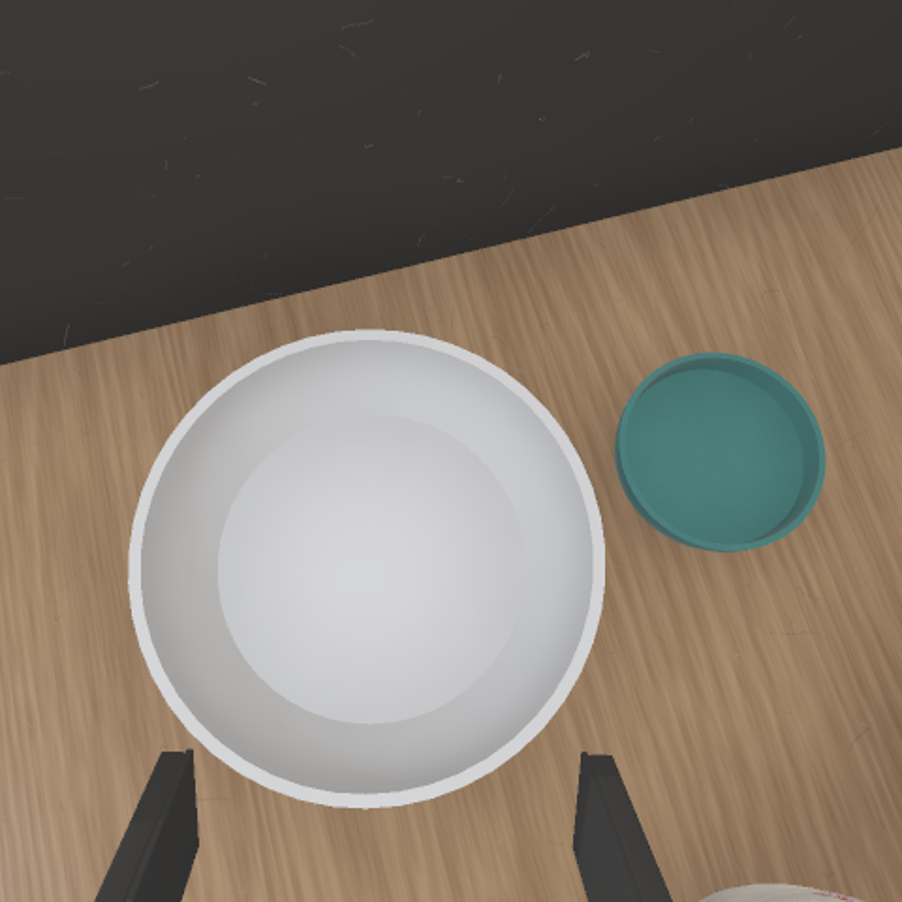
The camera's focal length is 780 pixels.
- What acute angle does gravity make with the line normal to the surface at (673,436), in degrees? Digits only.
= 0
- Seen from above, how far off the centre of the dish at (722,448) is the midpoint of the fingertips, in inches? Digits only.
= 4.8
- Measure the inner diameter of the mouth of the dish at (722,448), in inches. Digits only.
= 2.1
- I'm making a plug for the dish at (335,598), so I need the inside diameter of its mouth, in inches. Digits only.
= 4.3
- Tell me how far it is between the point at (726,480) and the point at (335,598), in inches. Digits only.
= 4.6
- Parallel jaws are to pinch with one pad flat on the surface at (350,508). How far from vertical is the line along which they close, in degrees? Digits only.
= 0
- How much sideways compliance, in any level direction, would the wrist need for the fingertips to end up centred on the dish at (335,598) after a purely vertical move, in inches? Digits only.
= 2.0
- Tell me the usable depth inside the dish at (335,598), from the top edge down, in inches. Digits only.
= 0.9
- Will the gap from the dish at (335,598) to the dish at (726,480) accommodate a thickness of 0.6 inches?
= Yes
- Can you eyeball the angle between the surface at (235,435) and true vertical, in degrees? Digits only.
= 35
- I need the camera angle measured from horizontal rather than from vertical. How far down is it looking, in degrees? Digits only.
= 75
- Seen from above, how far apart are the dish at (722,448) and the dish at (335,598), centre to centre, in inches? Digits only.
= 4.0
